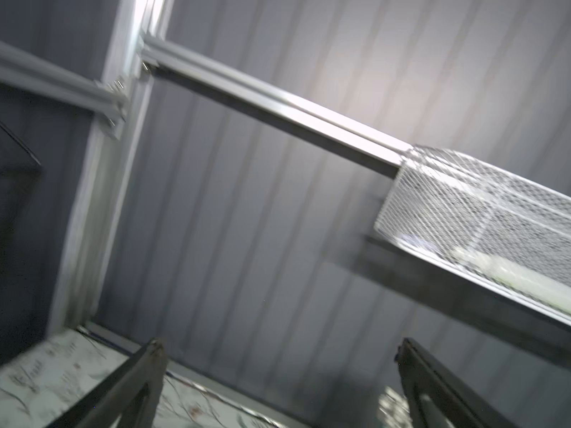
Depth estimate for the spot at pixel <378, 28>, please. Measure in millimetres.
It's 339 millimetres away.

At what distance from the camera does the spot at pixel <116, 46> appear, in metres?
It's 0.336 metres away.

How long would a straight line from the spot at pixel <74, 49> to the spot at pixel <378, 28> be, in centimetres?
Best guess: 40.1 centimetres.

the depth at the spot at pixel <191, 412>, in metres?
I'd estimate 0.366 metres.

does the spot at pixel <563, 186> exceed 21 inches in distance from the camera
no

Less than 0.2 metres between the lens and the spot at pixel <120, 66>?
no

